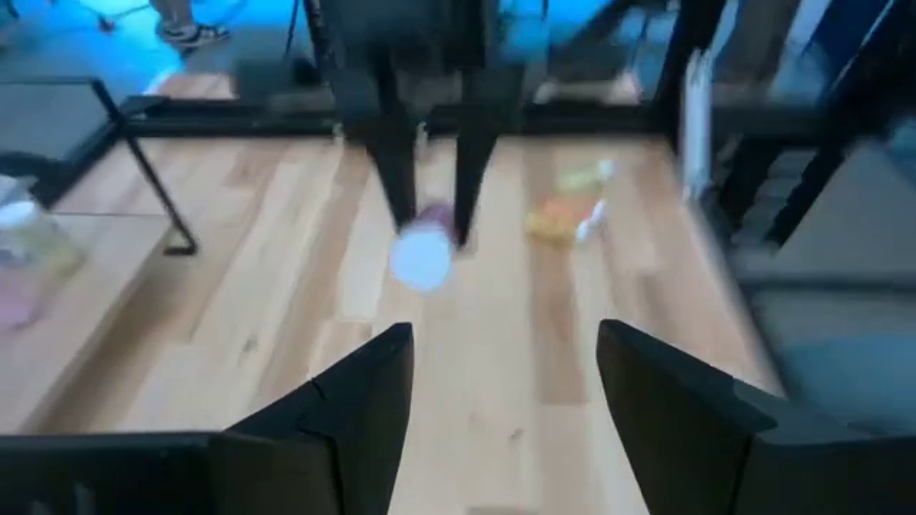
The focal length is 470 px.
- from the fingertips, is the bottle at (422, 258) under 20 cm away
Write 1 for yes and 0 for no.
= 1
